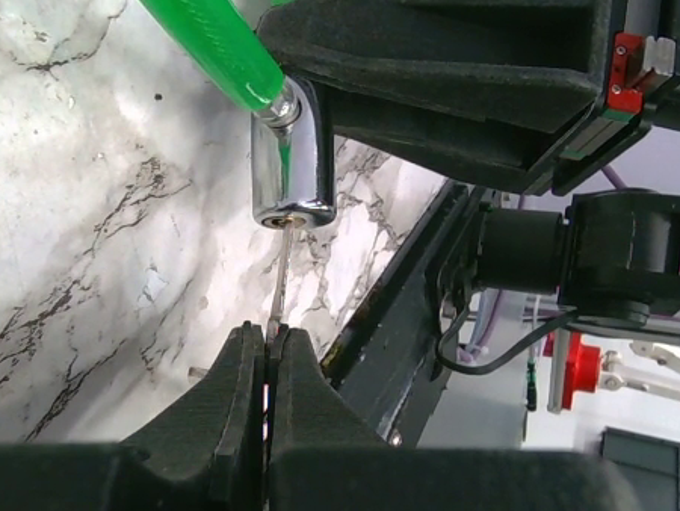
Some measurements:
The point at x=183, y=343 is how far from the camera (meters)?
It's about 0.170 meters away.
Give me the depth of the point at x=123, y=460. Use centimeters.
3.8 centimeters or so.
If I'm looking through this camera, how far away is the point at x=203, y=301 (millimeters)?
About 176 millimeters.
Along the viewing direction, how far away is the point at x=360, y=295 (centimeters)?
Around 28.9 centimeters.
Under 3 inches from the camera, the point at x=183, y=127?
no
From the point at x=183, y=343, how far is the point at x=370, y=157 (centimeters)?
The distance is about 14.5 centimeters.
